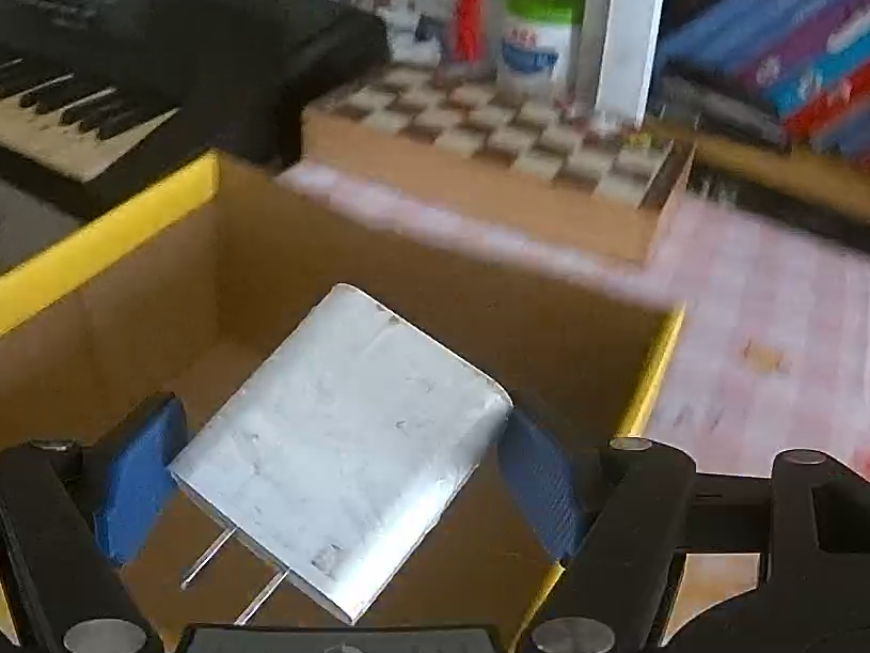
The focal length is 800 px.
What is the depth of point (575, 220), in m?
0.524
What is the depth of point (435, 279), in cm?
34.4
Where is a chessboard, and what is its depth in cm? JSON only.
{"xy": [502, 133], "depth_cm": 59.1}
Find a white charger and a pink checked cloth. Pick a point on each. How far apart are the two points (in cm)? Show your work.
White charger: pixel (342, 453), depth ≈ 12.2 cm
Pink checked cloth: pixel (849, 320), depth ≈ 46.7 cm
Offset in the image plane ≈ 35.5 cm
Depth offset = 46.7 − 12.2 = 34.5 cm
Straight-line distance = √(offset in the image plane² + depth offset²) = √(35.5² + 34.5²) = 49.5 cm
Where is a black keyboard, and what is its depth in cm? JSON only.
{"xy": [69, 42], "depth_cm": 79.1}
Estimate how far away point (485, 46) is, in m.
0.780
